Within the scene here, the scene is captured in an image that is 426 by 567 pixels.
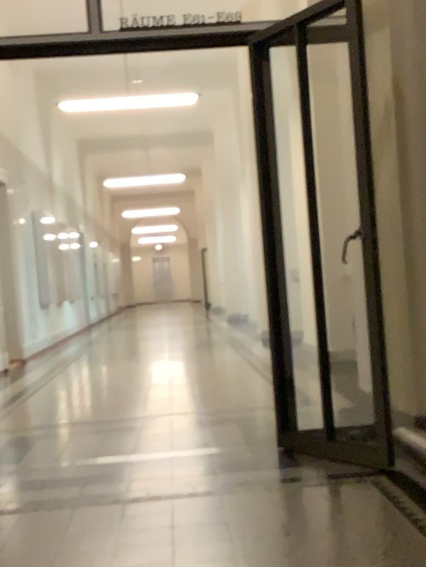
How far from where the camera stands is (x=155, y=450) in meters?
4.44

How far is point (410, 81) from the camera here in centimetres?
401

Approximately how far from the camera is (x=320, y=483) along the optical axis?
3.65 metres

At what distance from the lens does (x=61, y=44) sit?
4.57 m

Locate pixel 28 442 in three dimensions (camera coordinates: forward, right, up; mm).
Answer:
(4830, -1013, -873)

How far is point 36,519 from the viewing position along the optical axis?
3396 mm

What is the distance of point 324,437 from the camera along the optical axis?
4249 millimetres

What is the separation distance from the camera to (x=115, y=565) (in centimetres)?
280

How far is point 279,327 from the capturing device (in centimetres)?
458

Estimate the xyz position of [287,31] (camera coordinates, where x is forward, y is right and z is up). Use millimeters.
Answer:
(4301, 363, 1227)

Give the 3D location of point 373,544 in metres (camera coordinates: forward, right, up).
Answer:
(2.83, 0.52, -0.84)

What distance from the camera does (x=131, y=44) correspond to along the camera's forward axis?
15.0ft
